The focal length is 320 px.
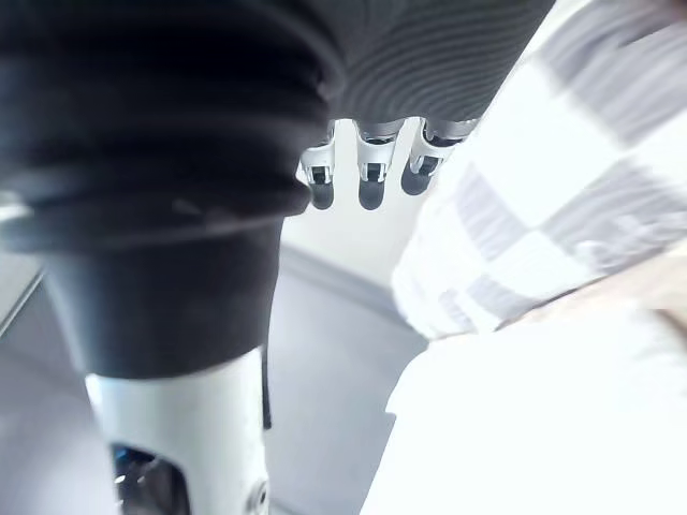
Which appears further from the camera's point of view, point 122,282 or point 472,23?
point 472,23

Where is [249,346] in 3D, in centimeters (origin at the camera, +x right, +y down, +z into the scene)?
(-1.8, 1.6, 6.8)

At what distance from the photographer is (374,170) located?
16.9 cm

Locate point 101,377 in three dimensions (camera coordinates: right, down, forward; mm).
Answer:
(-44, 20, 60)

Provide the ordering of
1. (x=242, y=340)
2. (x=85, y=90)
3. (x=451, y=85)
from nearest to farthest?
(x=85, y=90) → (x=242, y=340) → (x=451, y=85)

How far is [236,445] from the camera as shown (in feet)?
0.22

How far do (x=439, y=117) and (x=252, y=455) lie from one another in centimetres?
10.9

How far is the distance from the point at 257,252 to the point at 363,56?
4.9 cm

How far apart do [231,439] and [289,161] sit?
0.06 metres

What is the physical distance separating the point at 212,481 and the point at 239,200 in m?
0.05

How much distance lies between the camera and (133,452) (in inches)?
2.38

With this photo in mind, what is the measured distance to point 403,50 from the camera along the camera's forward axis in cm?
7.3

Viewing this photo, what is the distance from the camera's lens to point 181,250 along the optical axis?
0.173 feet

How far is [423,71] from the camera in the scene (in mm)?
83

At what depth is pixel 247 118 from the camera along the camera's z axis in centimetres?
5.6

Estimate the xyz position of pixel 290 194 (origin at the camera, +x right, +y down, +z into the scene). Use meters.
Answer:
(-0.009, -0.016, 0.067)

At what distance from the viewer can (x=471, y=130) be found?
0.388 ft

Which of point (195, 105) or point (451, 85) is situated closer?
point (195, 105)

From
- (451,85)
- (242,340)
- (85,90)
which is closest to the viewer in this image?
(85,90)

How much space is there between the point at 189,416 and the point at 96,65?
58 millimetres

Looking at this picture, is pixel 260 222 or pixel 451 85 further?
pixel 451 85

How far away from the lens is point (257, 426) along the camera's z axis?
0.253ft
